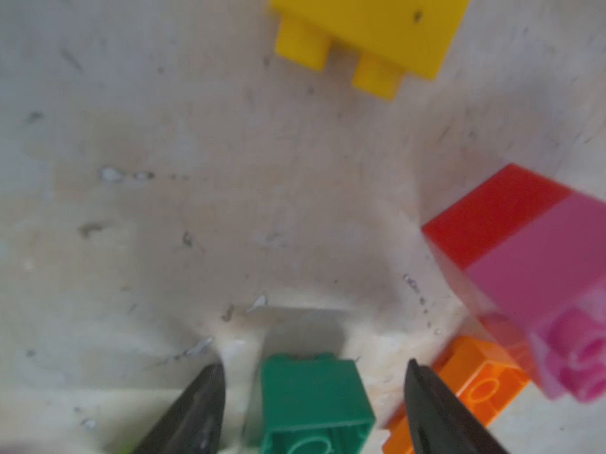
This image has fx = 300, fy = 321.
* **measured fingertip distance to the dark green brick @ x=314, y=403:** 13 millimeters
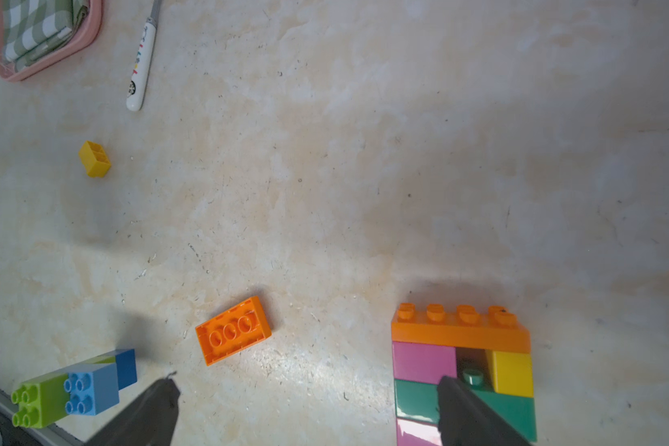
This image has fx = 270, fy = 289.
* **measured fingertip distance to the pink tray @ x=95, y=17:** 419 millimeters
